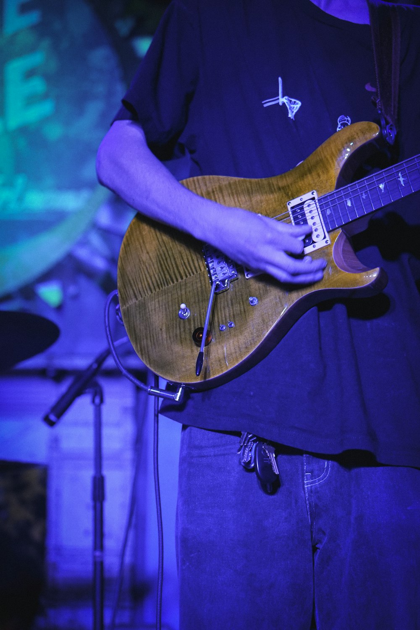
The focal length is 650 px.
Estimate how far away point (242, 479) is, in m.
0.801
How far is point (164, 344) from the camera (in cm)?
88.5
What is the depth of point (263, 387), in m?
0.809
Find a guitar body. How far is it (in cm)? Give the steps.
Location: (186, 276)
Edge pixels: (137, 350), (376, 134)
Size in the image = sqrt((376 - 137)^2 + (350 - 134)^2) = 322 px
Real size: about 43.5 cm
Depth = focal length * real size / size in the image = 650 * 43.5 / 322 = 87.8 cm
